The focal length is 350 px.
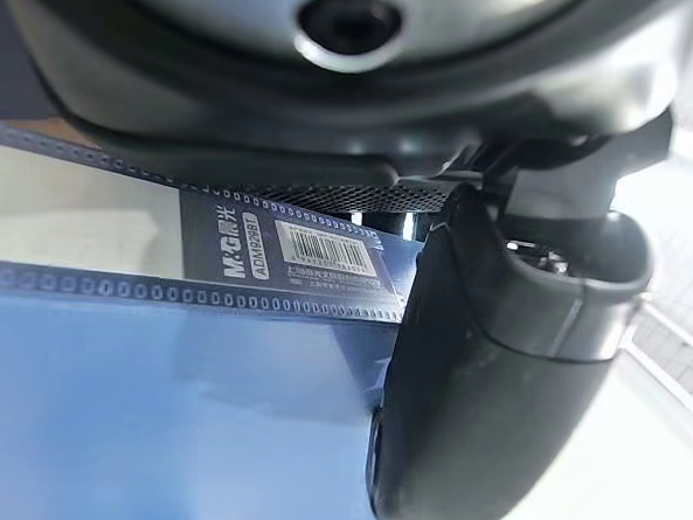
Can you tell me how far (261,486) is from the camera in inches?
4.99

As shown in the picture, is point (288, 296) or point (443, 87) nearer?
point (443, 87)

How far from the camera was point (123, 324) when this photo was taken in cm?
8.3

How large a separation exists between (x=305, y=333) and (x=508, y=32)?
0.252 ft

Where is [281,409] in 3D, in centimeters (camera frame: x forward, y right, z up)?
(10.9, -2.0, -4.7)

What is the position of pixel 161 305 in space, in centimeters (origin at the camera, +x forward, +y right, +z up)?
(8.2, -4.2, -1.0)

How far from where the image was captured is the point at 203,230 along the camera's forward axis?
0.092m

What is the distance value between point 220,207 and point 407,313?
0.190ft

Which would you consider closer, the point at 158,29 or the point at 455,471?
the point at 158,29

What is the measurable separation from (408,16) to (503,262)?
0.122 feet

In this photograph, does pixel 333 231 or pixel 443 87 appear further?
pixel 333 231

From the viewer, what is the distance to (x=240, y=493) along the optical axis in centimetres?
12.7

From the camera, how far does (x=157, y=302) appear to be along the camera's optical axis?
82 mm

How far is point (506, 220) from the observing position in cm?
6.4

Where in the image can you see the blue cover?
(149, 411)

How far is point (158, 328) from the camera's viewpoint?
87mm

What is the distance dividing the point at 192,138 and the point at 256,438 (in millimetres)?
95

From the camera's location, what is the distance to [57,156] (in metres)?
0.087
